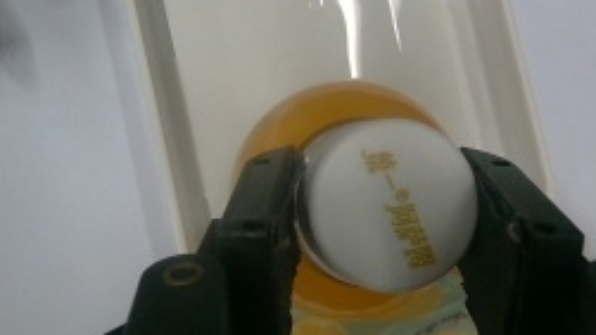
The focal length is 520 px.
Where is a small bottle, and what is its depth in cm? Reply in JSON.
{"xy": [385, 188], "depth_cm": 9.2}
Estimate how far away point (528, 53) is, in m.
0.34
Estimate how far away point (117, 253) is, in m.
0.28
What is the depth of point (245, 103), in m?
0.30
